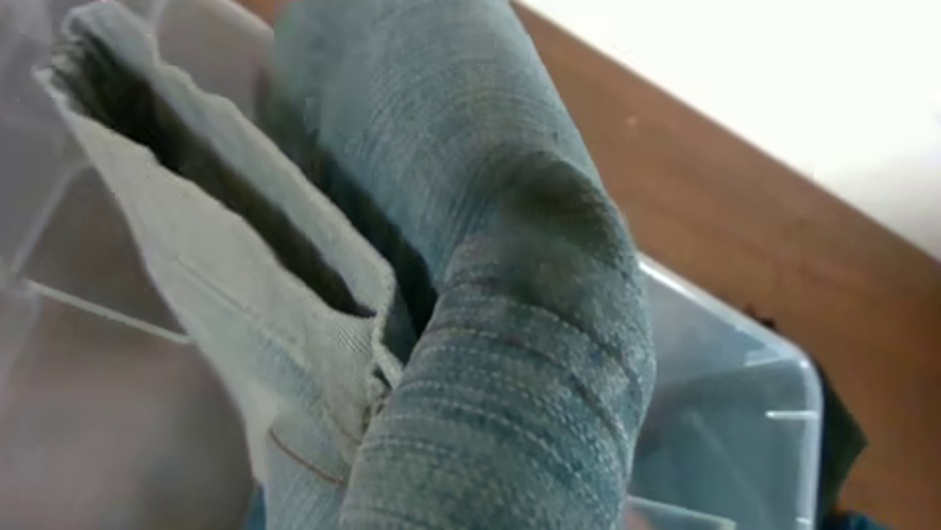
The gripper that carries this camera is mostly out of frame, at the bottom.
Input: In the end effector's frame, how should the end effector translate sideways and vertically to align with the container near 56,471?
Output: 18.3cm left, 10.9cm down.
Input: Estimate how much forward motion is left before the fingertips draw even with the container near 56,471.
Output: 13.4cm.
